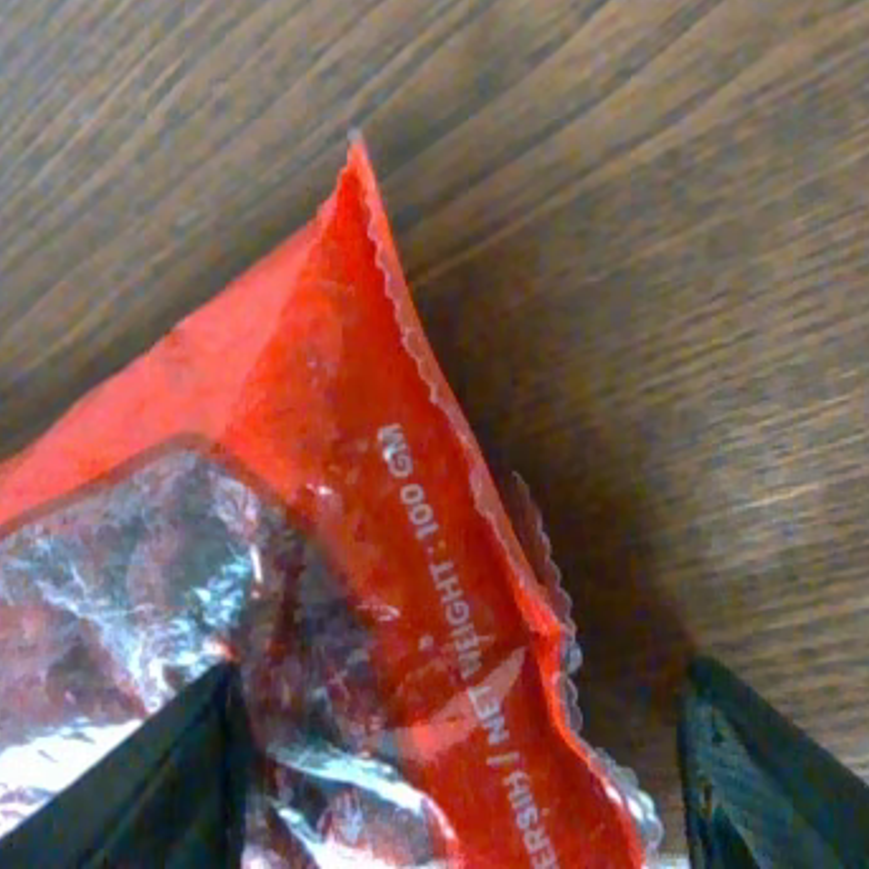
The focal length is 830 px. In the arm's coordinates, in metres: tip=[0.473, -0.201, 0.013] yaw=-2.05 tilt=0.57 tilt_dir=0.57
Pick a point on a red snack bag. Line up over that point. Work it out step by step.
Red snack bag: at (247, 515)
Where the gripper would land: (462, 705)
Gap right in the image ~ -0.014 m
Gap up in the image ~ 0.025 m
Image right, in the arm's axes = (cos(yaw), sin(yaw)) = (cos(-2.05), sin(-2.05)) = (-0.461, -0.887)
Image up, in the arm's axes = (-sin(yaw), cos(yaw)) = (0.887, -0.461)
Move = gap right * image right + gap up * image up = -0.014 * (-0.461, -0.887) + 0.025 * (0.887, -0.461) = (0.029, 0.001) m
New position = tip + move = (0.473, -0.201) + (0.029, 0.001) = (0.502, -0.200) m
Length of the move = sqrt(0.029**2 + 0.001**2) = 0.029 m
Lined up before moving (within 0.02 m)? 0.029 >= 0.02, so no
